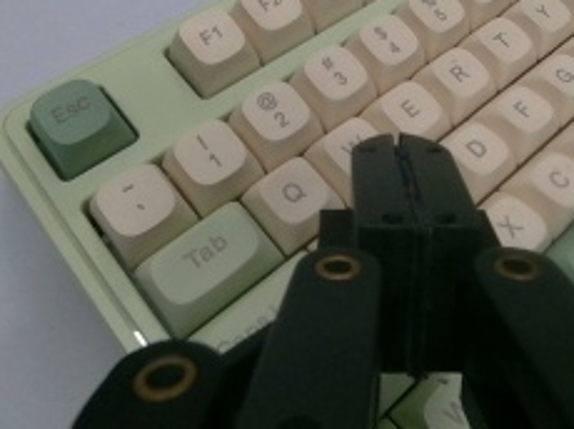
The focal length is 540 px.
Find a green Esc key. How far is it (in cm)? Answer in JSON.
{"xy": [78, 118], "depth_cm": 12.3}
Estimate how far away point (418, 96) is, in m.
0.14
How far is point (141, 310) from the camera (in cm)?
11.3
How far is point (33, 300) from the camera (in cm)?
13.8
